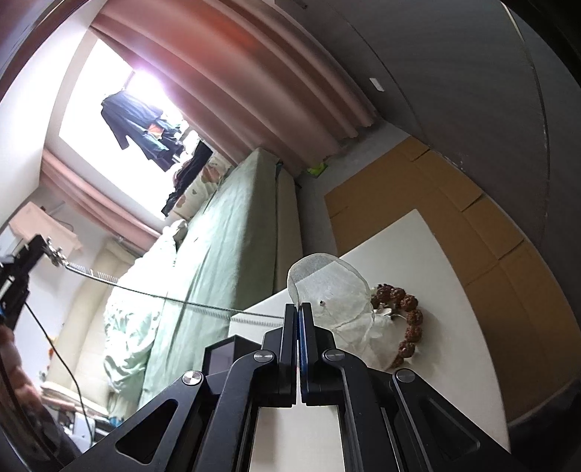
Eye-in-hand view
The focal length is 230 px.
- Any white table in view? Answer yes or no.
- yes
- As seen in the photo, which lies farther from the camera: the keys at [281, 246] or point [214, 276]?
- not in the image
